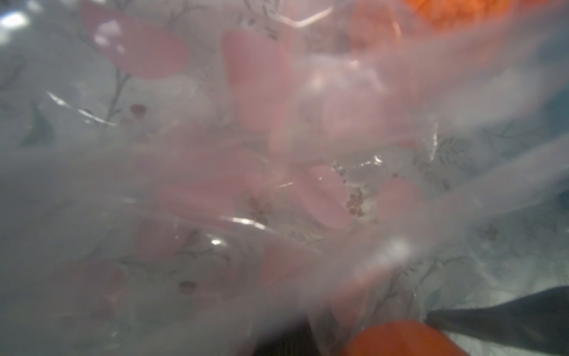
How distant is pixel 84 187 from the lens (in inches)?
2.99

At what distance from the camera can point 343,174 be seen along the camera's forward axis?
0.379 ft

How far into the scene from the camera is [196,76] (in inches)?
3.66

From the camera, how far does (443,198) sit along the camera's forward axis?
0.474 feet

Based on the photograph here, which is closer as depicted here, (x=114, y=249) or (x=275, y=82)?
(x=114, y=249)

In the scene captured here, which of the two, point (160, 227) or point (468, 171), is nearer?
point (160, 227)

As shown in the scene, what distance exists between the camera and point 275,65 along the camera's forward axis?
10.6 centimetres

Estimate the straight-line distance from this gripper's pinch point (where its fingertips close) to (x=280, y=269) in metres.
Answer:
0.009

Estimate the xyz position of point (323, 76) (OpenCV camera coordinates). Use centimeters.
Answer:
(2.2, -5.5, 11.5)

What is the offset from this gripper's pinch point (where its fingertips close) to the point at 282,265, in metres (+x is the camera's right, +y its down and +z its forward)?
(-0.001, -0.010, 0.003)

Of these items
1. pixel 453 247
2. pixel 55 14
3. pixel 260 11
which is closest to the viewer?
pixel 55 14

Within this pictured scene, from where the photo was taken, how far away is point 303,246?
10.2 cm

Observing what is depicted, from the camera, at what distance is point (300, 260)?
10.1 centimetres

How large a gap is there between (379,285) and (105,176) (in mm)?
145

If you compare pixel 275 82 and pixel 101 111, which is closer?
pixel 101 111

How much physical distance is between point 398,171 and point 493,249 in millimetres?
113

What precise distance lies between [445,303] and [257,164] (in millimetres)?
156

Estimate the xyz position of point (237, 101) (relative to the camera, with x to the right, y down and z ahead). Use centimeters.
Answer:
(-2.3, -3.5, 9.8)

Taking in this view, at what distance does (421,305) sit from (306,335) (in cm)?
10.8

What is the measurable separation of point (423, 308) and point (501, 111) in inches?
7.07

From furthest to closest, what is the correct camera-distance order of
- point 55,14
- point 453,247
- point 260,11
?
point 453,247 > point 260,11 > point 55,14

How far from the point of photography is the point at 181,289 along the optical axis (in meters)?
0.08

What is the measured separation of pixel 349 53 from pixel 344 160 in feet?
0.20

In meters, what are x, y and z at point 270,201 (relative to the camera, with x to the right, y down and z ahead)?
(-0.007, 0.011, 0.099)

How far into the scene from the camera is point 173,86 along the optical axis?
0.09 m

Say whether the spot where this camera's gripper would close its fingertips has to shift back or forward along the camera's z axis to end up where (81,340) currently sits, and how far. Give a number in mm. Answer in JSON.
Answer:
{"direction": "back", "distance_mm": 23}

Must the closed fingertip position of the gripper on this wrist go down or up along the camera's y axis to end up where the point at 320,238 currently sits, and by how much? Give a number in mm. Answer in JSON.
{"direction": "up", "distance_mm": 20}
